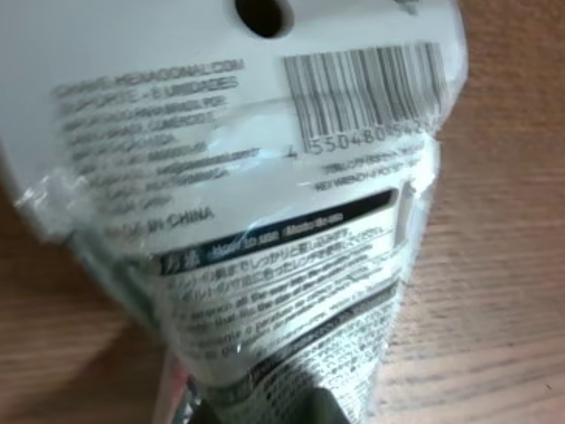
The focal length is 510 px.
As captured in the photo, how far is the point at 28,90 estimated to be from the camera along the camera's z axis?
73 millimetres

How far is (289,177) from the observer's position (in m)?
0.08

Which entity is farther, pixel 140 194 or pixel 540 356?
pixel 540 356

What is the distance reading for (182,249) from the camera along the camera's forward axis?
0.253ft

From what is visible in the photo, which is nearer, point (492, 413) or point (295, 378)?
point (295, 378)

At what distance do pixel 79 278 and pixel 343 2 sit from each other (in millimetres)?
72

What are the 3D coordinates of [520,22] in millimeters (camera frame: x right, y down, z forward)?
(54, -43, 117)

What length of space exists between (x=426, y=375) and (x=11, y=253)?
11.3 cm

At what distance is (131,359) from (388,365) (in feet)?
0.23

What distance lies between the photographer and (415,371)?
14.3 centimetres

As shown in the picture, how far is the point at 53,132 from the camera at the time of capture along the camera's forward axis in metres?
0.07

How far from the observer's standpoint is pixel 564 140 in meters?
0.13

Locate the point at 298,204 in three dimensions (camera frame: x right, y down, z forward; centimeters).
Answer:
(0.3, -0.1, 8.4)

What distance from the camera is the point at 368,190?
9.2 centimetres

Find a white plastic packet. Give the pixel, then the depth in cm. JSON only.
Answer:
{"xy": [239, 154], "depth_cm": 8.1}

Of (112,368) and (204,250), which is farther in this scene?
(112,368)

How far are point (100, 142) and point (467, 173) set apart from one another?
8.9 cm

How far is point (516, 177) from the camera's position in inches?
5.21

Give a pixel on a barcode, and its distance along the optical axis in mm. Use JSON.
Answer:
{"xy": [362, 72], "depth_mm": 92}
